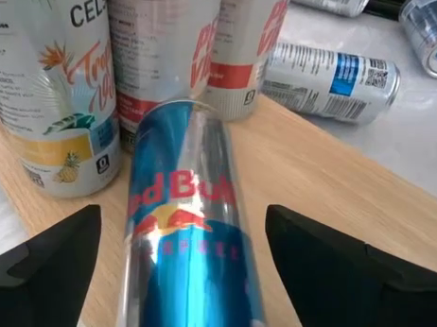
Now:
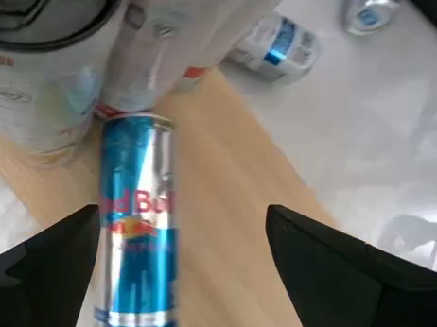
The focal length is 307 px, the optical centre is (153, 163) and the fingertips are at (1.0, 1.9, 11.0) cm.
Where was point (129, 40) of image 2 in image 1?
out of view
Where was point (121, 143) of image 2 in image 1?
[150, 130]
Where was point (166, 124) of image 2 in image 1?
[208, 106]
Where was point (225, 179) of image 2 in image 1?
[318, 205]
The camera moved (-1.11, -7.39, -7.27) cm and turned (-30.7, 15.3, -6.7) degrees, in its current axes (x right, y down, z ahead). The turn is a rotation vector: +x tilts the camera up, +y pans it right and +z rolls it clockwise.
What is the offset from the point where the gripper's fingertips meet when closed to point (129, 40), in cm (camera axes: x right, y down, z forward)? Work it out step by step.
In image 1: out of view, so can't triangulate
Depth by eye ~ 11.8 cm
Right of the camera = (x - centre x) * depth / focal length = (129 - 153) * 11.8 / 307 = -0.9 cm
Down from the camera = (y - centre y) * depth / focal length = (40 - 163) * 11.8 / 307 = -4.7 cm
From the fingertips = (right, down, depth) - fingertips = (-0.9, -4.7, 11.8) - (1.0, 1.9, 11.0) = (-1.9, -6.6, 0.8) cm
Between the fingers? no
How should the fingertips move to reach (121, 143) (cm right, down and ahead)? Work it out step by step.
In image 1: (150, 130)
Lens distortion: small
With the camera's turn undone = (150, 130) rotated by (30.7, -15.3, 6.7) degrees = (69, -80)
Parallax in y = -80 - 143 = -223 px
Pixels from centre = -80 - 163 = -243 px
Depth = (focal length * move down - pixels from centre * move ahead) / parallax = (307 * (-7.39) - (-243) * (-7.27)) / (-223) = (-2268.73 - 1766.61) / (-223) = -4035.34 / (-223) = 18.1 cm
Right of the camera = (x - centre x) * depth / focal length = (121 - 153) * 18.1 / 307 = -1.9 cm
Down from the camera = (y - centre y) * depth / focal length = (143 - 163) * 18.1 / 307 = -1.2 cm
From the fingertips = (right, down, depth) - fingertips = (-1.9, -1.2, 18.1) - (1.0, 1.9, 11.0) = (-2.9, -3.1, 7.1) cm
Between the fingers? no
